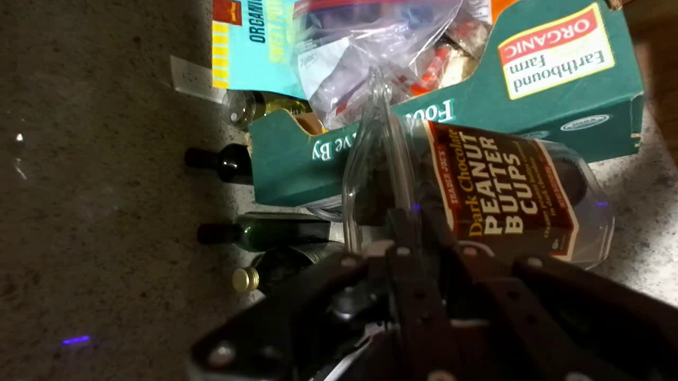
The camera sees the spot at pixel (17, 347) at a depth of 16.1in.
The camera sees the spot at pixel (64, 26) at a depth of 21.7in.
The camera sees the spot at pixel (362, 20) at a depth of 17.6in.
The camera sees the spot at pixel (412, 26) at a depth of 16.8in.
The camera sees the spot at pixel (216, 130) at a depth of 27.8in.
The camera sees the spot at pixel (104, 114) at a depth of 21.9in.
